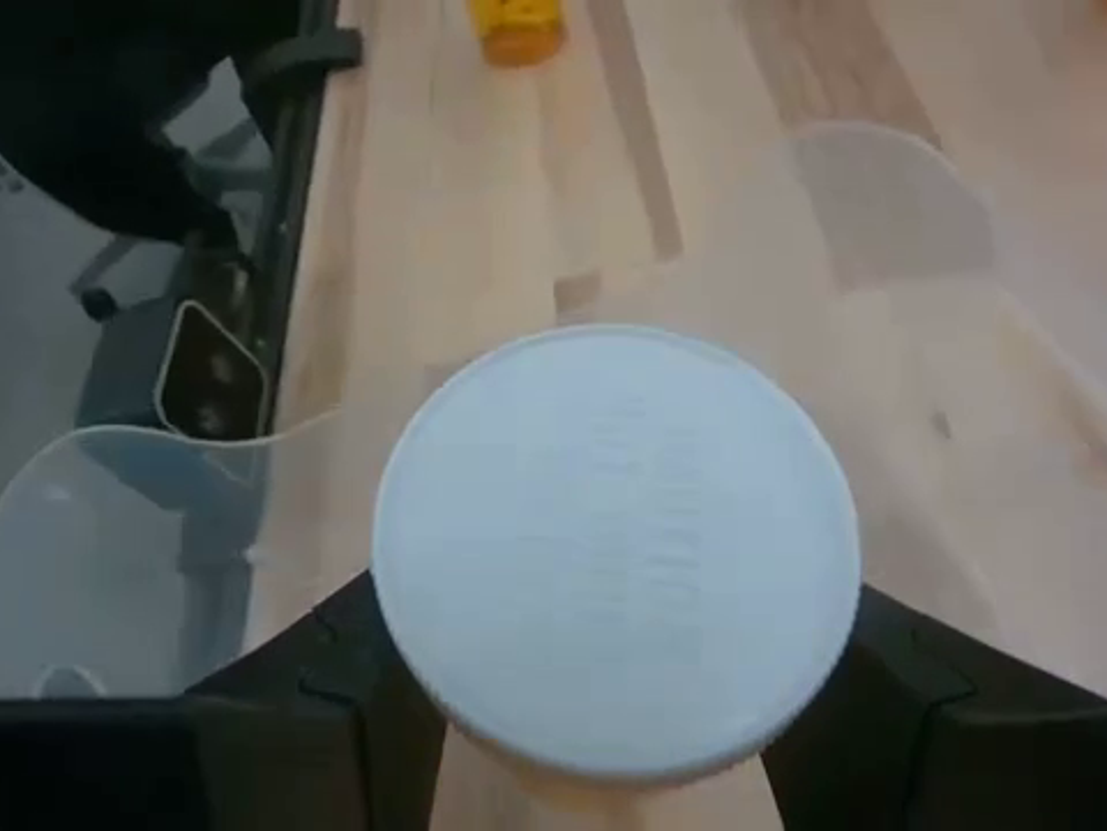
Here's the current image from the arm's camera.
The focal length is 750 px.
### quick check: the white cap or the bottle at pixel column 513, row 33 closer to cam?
The white cap.

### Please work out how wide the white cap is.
4.1 cm.

